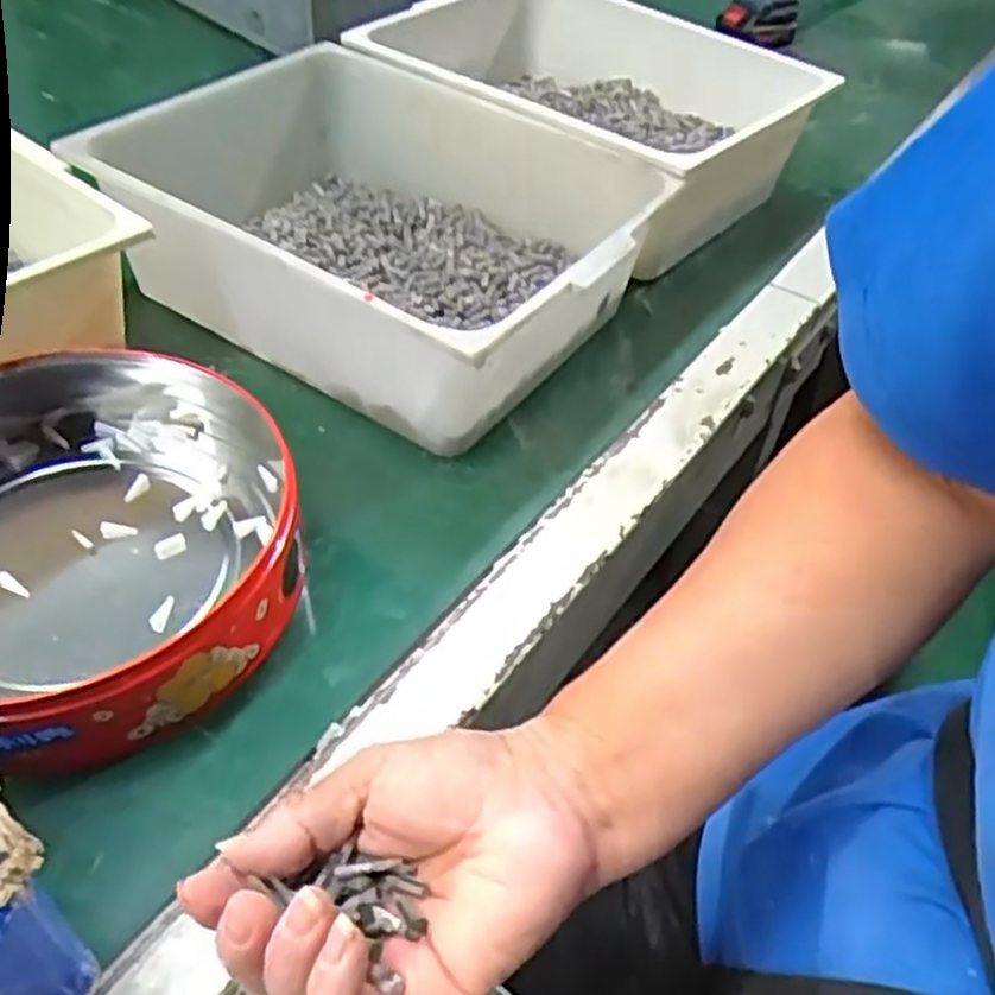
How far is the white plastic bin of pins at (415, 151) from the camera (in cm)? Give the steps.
Edge pixels: (59, 139), (528, 397)
Physical size: about 40.3 cm
Size in the image = sqrt((528 - 59)^2 + (397 - 139)^2) = 535 px
Focal length: about 900 px
Distance from the camera = focal length * physical size / size in the image = 900 * 40.3 / 535 = 67.8 cm
